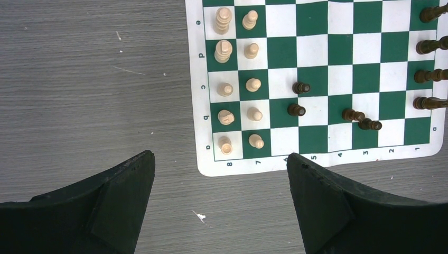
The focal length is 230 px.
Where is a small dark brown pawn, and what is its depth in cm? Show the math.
Position in the image: (300, 87)
Endpoints: (292, 87), (310, 87)
Size in pixels = 310 - 292 = 18 px
Real size ~ 2.2 cm
Distance from the camera = focal length * real size / size in pixels = 230 * 2.2 / 18 = 28.1 cm
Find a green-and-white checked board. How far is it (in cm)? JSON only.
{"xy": [336, 45], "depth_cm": 28.0}
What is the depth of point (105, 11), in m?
0.257
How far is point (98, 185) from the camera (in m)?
0.087
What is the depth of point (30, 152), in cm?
27.4
